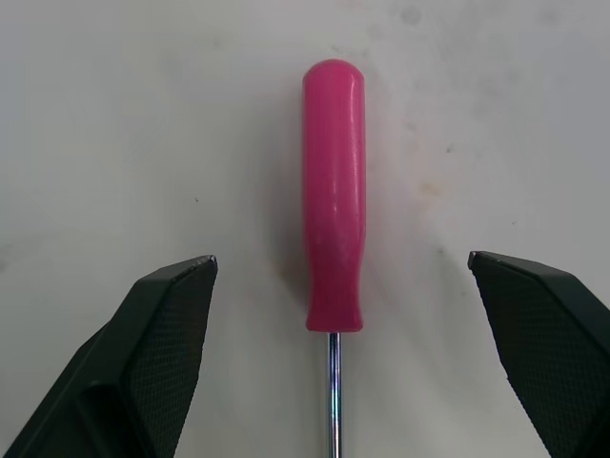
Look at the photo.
What is the distance between the camera and the smooth pink handle at pixel x=334, y=85? Around 11.7 cm
Quick question, how long is the smooth pink handle at pixel x=334, y=85? Around 8.3 cm
How wide do my fingers need to spread to hold the smooth pink handle at pixel x=334, y=85? Around 1.9 cm
